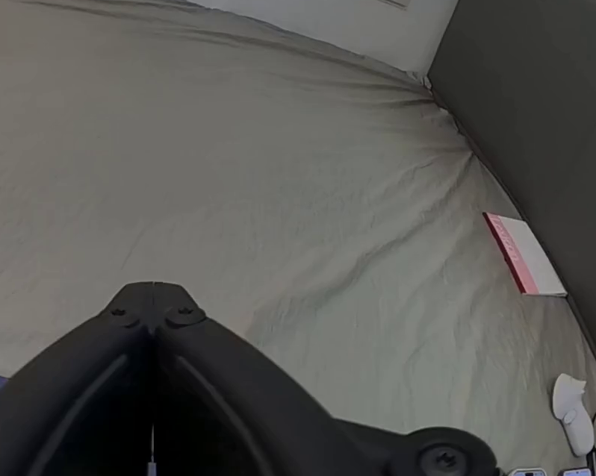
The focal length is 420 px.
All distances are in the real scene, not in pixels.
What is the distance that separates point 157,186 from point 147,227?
0.078m

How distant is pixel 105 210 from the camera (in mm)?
477

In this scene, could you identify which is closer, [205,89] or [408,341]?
[408,341]

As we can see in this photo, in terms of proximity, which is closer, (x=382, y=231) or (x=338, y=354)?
(x=338, y=354)

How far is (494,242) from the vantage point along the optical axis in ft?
2.664

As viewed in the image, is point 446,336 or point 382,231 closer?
point 446,336

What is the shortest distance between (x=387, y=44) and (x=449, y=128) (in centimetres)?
39.7

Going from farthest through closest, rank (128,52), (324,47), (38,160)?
(324,47) → (128,52) → (38,160)

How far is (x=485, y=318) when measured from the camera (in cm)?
63.9

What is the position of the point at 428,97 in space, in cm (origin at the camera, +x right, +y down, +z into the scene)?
(42.8, -40.7, 127.6)

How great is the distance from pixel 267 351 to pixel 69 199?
293 mm

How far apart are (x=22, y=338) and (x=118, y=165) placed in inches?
11.33

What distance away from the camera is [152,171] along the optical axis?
56.0cm

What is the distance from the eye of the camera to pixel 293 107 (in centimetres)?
86.6

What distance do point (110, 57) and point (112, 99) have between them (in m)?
0.160

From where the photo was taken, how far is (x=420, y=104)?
118.8 centimetres

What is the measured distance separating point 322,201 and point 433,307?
0.236 metres

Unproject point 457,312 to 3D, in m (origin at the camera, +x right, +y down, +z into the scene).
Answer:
(0.240, 0.119, 0.626)

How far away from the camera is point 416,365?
52.6cm

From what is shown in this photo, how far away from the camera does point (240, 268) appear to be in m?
0.514

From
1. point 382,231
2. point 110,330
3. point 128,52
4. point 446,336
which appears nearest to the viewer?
point 110,330

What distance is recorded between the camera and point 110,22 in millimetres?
828

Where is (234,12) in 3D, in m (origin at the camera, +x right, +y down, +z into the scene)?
(-0.173, -0.696, 1.179)
